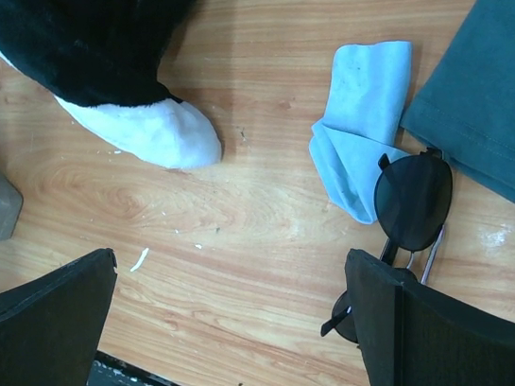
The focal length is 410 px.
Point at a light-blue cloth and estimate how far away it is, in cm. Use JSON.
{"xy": [355, 128], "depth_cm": 27.6}
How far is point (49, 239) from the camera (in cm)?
45.2
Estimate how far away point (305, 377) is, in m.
0.320
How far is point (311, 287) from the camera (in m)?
0.311
